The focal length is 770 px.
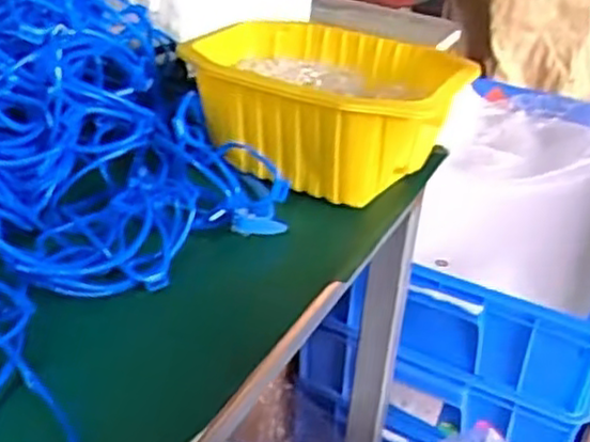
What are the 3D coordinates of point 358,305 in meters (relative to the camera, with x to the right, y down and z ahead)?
(0.083, 0.111, 1.013)

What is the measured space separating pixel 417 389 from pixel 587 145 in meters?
0.520

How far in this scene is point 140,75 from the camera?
28.22 inches

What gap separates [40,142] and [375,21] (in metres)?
1.007

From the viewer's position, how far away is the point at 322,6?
4.844ft

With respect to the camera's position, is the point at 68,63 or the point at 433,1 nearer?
the point at 68,63

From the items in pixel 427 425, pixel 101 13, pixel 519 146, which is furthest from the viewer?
pixel 519 146

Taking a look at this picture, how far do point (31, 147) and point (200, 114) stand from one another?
16.4cm

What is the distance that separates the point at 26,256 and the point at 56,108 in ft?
0.546

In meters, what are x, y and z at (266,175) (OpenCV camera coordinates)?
(-0.026, -0.042, 0.713)

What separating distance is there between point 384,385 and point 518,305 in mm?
230

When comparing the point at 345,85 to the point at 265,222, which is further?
the point at 345,85

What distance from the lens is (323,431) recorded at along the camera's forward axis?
1.125 meters

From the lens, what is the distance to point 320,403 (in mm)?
1140

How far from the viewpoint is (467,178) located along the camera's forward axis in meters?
1.181

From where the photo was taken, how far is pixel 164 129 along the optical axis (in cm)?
69.2

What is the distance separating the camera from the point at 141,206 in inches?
24.43

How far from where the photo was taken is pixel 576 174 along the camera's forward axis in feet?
3.994

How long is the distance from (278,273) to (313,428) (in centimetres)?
51.7

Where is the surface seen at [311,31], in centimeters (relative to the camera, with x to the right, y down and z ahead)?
(1.7, -19.1, 77.3)

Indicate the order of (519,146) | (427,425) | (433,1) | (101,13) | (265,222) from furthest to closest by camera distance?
(433,1) > (519,146) > (427,425) > (101,13) > (265,222)

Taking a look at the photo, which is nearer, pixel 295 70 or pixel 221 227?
pixel 221 227

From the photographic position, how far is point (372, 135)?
0.621m
